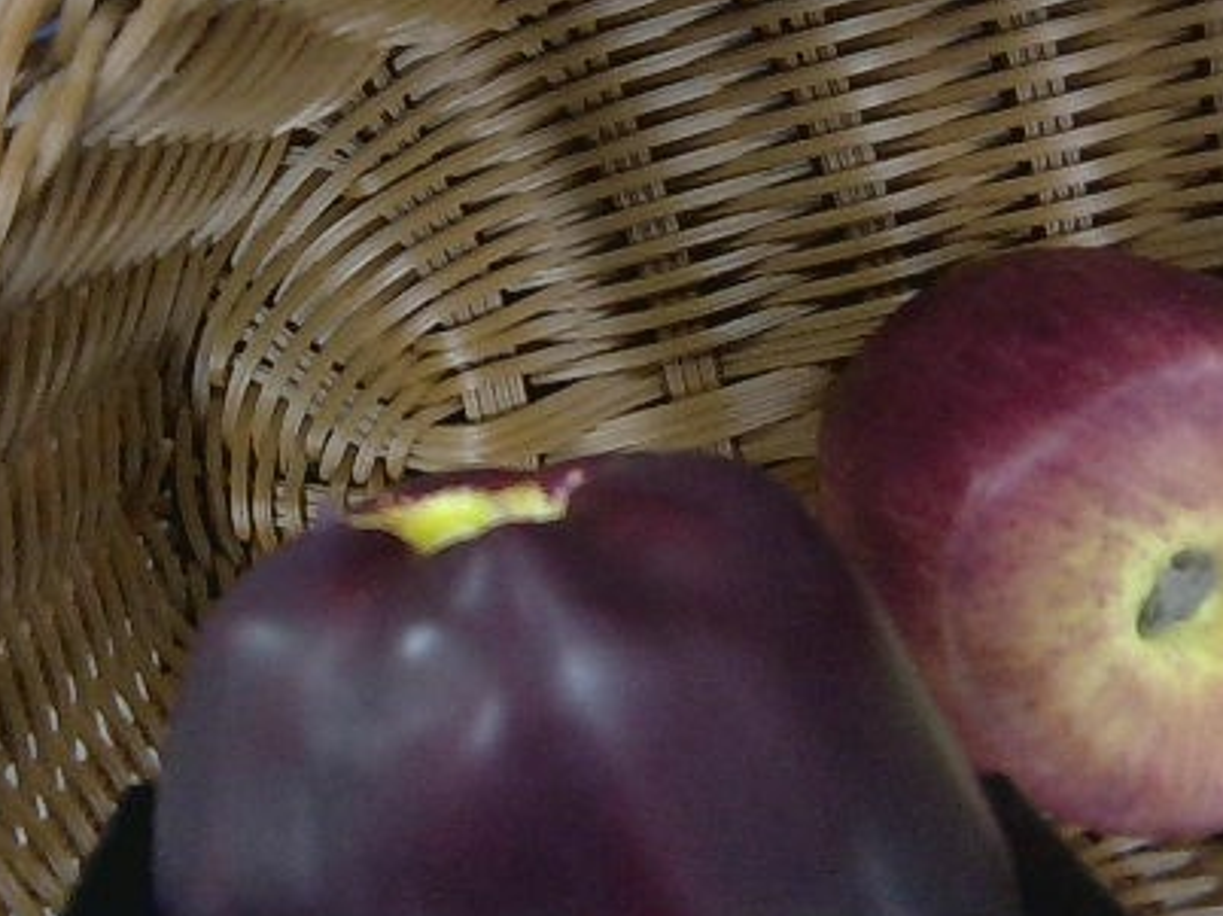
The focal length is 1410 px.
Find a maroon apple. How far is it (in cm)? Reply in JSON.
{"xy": [561, 756], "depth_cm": 11.3}
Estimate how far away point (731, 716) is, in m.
0.115
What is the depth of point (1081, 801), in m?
0.180
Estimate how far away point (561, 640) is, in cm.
11.9
